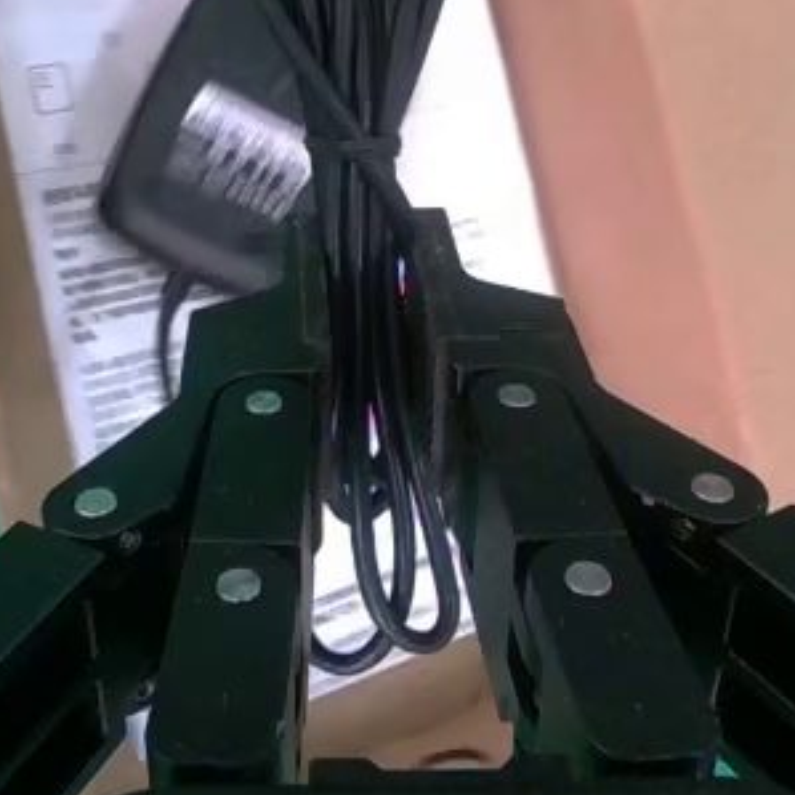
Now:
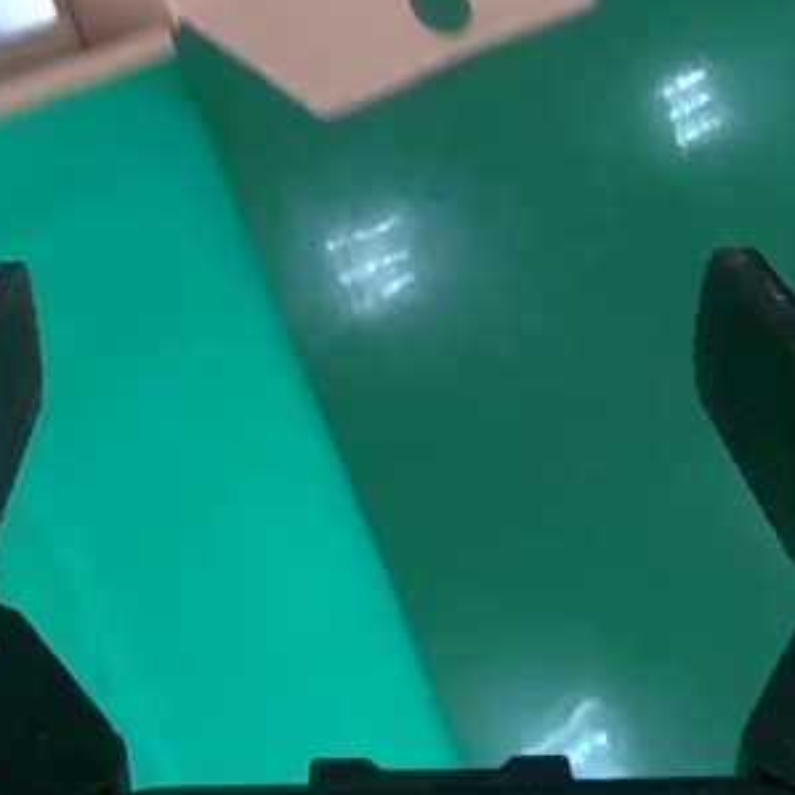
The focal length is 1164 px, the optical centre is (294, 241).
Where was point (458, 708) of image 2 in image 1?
out of view
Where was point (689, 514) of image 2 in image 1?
out of view
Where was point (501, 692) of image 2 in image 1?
out of view
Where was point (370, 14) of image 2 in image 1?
out of view
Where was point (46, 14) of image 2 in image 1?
hidden
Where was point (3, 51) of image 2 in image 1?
hidden
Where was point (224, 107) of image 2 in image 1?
hidden
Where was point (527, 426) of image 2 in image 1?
out of view
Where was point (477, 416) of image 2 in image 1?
out of view
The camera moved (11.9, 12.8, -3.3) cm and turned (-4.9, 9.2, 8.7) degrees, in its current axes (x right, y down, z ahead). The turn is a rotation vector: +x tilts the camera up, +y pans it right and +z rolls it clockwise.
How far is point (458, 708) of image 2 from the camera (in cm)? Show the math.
Same point in image 1: out of view, so can't triangulate
Estimated depth ~ 43.6 cm
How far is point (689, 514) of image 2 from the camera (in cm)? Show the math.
Same point in image 1: out of view, so can't triangulate
Estimated depth ~ 51.8 cm
